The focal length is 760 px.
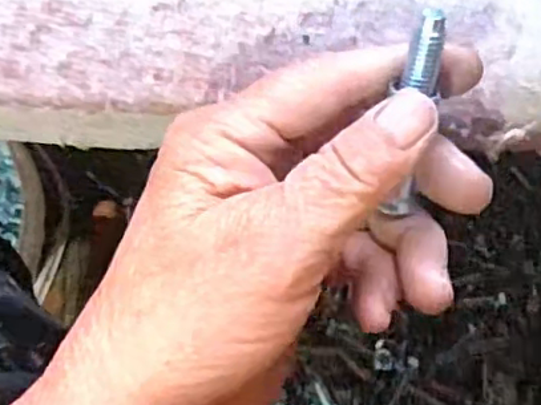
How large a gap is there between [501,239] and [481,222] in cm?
2.2

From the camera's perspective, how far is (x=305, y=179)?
0.183m

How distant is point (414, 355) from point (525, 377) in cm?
12.2

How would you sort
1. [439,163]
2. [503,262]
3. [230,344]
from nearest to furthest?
[230,344] < [439,163] < [503,262]

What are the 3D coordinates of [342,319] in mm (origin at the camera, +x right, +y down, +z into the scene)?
(53, 85, 583)

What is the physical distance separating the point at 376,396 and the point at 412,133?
1.428 ft

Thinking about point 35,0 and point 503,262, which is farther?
point 503,262

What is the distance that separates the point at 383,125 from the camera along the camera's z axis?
7.47 inches

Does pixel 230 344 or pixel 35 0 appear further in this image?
pixel 35 0

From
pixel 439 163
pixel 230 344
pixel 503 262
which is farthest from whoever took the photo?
pixel 503 262

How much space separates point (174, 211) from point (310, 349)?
41.0cm

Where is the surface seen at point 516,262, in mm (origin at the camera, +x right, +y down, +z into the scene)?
(212, 50, 669)

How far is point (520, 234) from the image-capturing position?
67.3cm

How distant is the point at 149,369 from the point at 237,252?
32mm

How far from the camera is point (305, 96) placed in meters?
0.196

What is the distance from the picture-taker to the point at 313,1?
0.750ft

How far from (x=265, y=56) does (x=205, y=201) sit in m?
0.064

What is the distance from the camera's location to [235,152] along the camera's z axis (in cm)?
19.3

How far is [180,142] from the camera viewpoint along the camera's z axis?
195 mm

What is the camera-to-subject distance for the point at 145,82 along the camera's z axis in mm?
228

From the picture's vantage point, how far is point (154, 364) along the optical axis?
17.7 cm

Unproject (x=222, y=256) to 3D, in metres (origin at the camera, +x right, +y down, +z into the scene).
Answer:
(-0.011, 0.012, 0.178)
